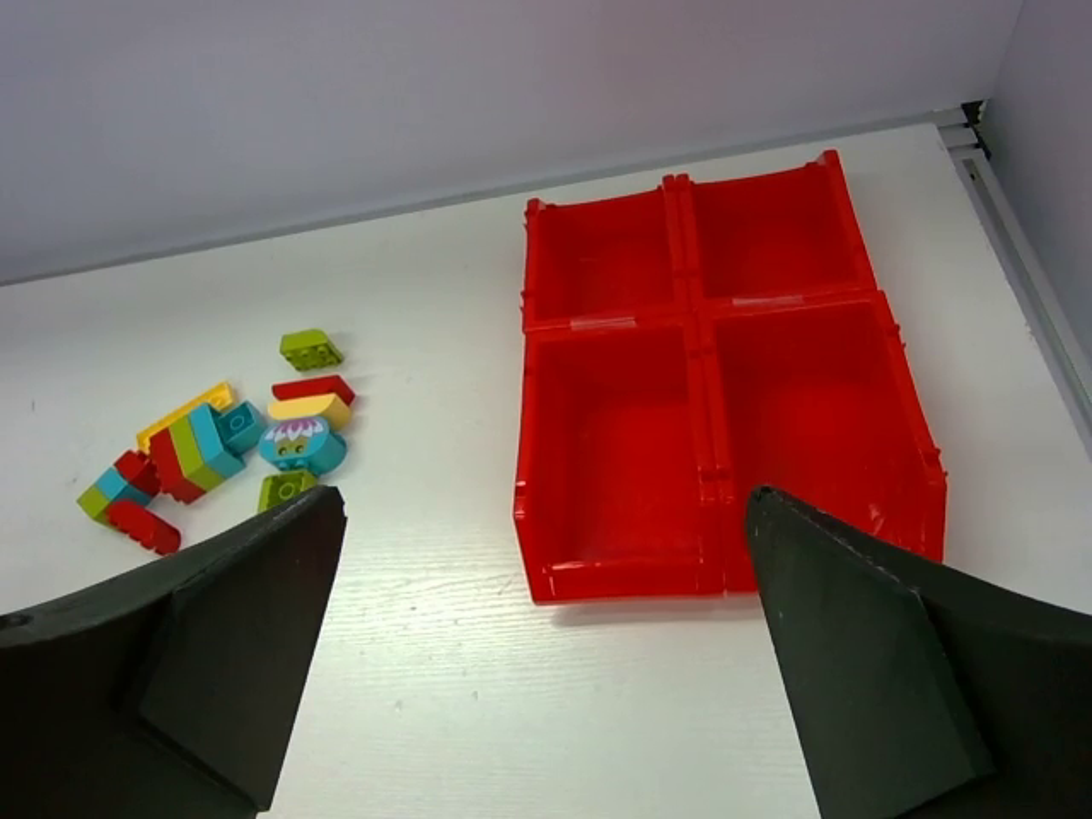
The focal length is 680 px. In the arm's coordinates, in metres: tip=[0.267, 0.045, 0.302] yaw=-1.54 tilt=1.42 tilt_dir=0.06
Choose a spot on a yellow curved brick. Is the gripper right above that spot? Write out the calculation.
Yellow curved brick: at (328, 405)
Where the gripper would land: (662, 704)
Error right in the image ~ -0.247 m
Error up in the image ~ 0.230 m
Image right, in the arm's axes = (cos(yaw), sin(yaw)) = (cos(-1.54), sin(-1.54)) = (0.031, -1.000)
Image up, in the arm's axes = (-sin(yaw), cos(yaw)) = (1.000, 0.031)
Move = error right * image right + error up * image up = -0.247 * (0.031, -1.000) + 0.230 * (1.000, 0.031) = (0.222, 0.254) m
Goal = tip + move = (0.267, 0.045) + (0.222, 0.254) = (0.489, 0.299) m
Distance to move = sqrt(0.222**2 + 0.254**2) = 0.337 m
Lined up (within 0.02 m)? 0.337 >= 0.02, so no
